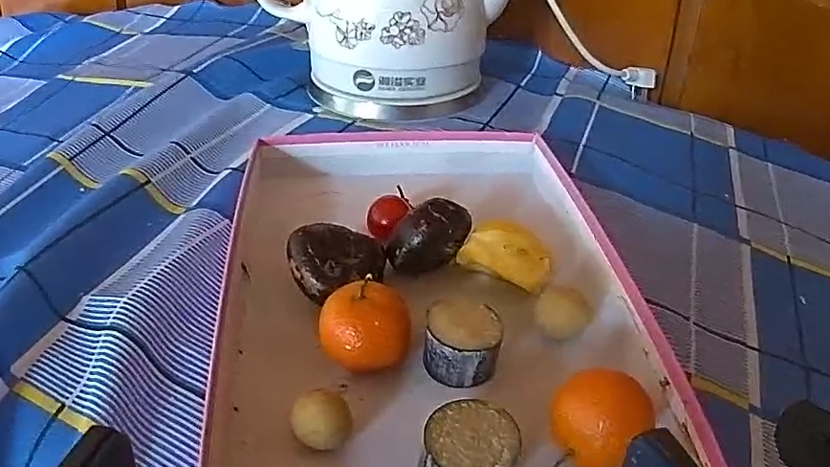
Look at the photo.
Can I get the width of the small tan fruit at x=320, y=412, in millimeters?
23mm
How far does the camera sit from the whole orange at x=601, y=409?
(A) 194mm
(B) 124mm
A
What's the distance from my viewpoint to the small tan fruit at x=320, y=412?
(A) 346mm
(B) 570mm
(C) 937mm
(D) 211mm
D
